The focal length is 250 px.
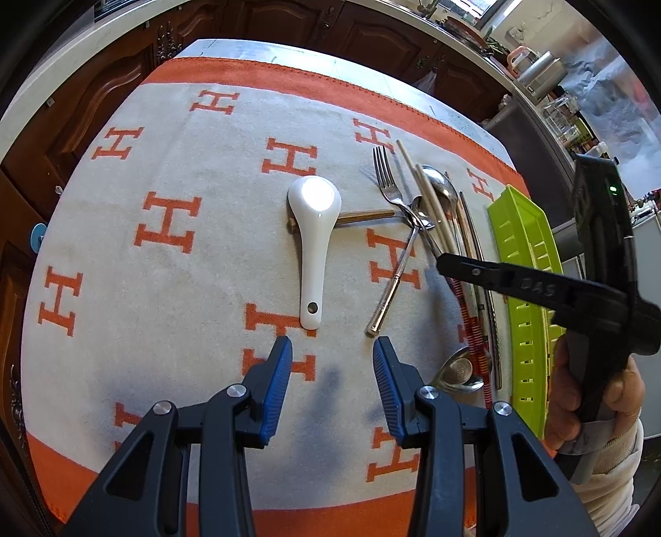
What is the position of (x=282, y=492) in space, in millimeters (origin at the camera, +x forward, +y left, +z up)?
(120, 30, -136)

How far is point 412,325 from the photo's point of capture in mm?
187

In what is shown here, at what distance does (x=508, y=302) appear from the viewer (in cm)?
23.8

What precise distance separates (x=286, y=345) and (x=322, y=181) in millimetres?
132

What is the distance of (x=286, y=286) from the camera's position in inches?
6.47

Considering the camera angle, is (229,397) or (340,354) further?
(340,354)

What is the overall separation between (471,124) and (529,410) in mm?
506

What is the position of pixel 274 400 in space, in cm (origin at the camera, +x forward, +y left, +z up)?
(8.3, 2.0, -4.3)

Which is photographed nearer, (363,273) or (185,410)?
(185,410)

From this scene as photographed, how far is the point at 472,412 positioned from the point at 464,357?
0.137 m

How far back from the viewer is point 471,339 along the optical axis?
0.191 m

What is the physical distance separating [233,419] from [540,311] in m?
0.275

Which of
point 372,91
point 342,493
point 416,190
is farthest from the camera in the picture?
point 372,91

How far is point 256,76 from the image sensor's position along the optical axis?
224mm

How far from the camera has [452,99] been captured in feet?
2.409

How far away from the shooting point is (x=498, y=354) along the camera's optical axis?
0.206 m

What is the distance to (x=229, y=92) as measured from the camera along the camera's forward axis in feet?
0.662

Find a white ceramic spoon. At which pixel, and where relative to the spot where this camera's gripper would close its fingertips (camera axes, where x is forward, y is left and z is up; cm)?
(313, 231), offset (3.6, 1.0, 6.8)
